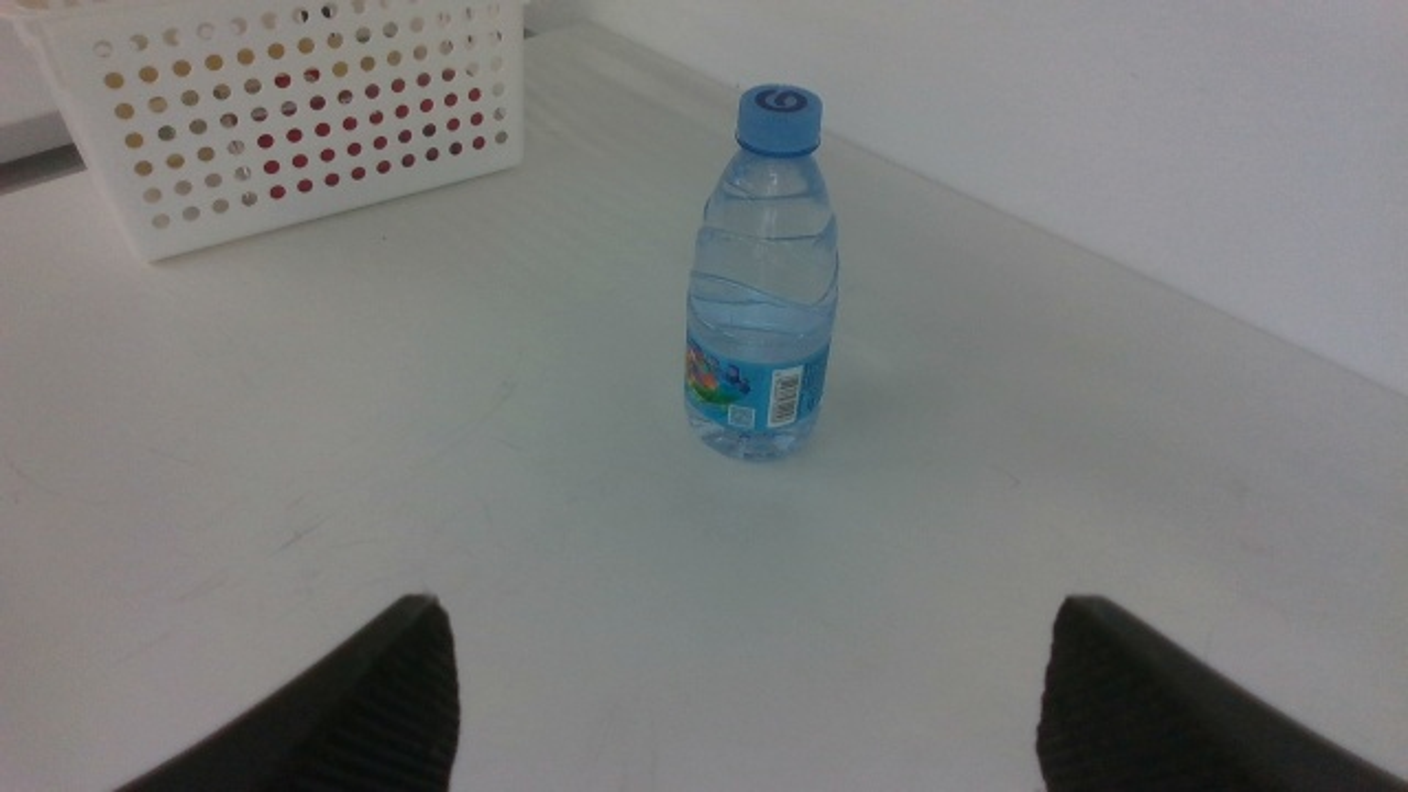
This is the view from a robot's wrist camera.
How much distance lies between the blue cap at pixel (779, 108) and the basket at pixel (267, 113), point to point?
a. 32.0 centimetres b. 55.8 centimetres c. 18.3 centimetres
a. 32.0 centimetres
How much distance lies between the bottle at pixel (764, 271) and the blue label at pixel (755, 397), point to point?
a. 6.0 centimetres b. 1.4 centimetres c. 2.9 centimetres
a. 6.0 centimetres
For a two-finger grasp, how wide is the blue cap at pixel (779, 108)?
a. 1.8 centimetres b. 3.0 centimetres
b. 3.0 centimetres
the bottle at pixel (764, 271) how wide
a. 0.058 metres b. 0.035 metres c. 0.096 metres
a. 0.058 metres
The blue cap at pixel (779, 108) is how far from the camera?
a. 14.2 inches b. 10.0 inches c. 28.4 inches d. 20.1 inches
a. 14.2 inches
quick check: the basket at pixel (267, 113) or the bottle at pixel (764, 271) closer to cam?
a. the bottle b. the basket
a. the bottle
